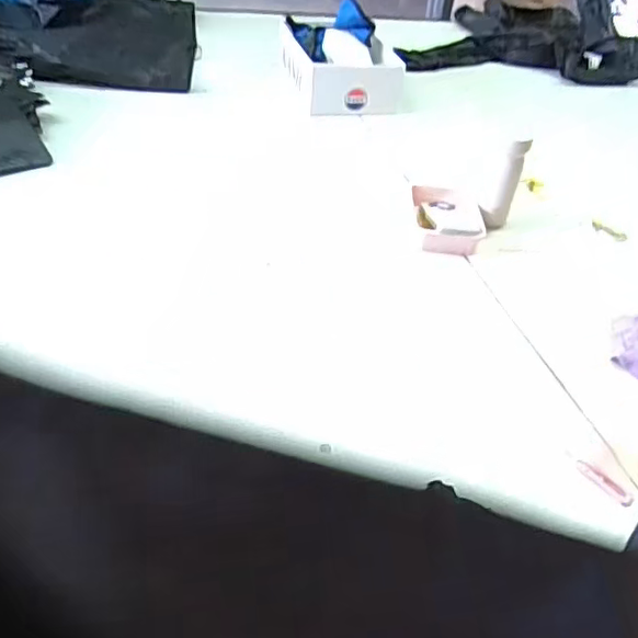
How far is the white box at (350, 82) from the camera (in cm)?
156.9
